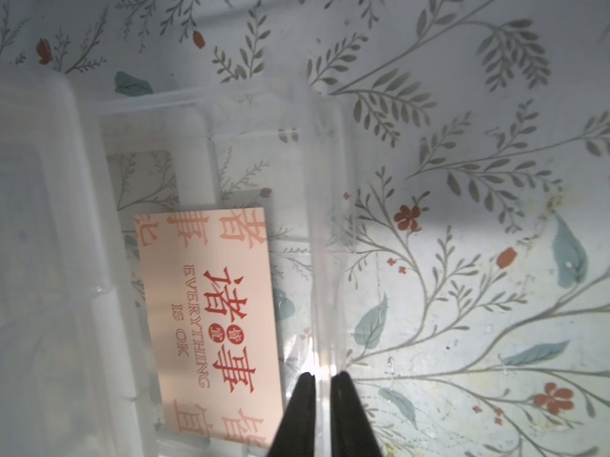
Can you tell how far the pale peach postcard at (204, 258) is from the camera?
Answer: about 16.8 centimetres
